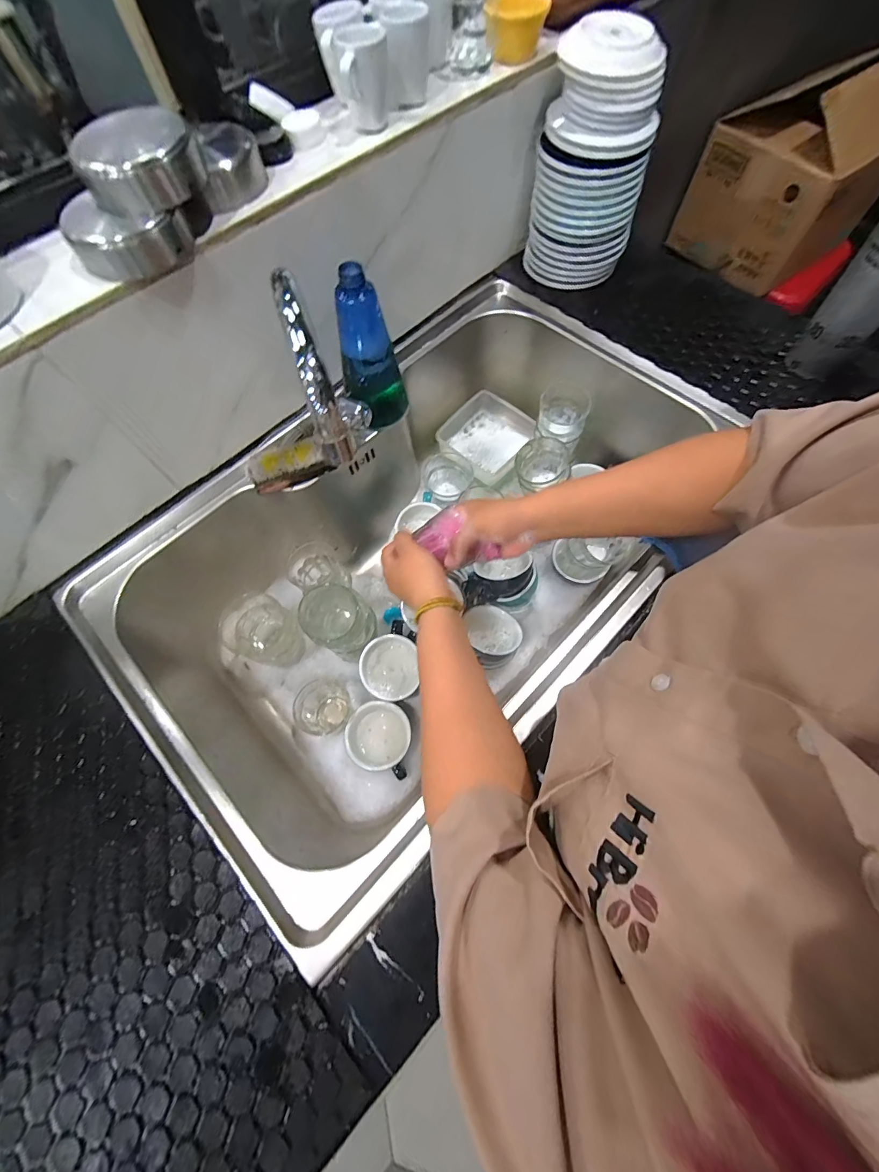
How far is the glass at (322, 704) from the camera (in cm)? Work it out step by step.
Opposite edges: (292, 707), (352, 707)
Actual span ≈ 8.4 cm
Span in the image = 352 − 292 = 60 px
Focal length ≈ 420 px
Distance from the camera = focal length × actual span / span in the image = 420 × 8.4 / 60 = 58.8 cm
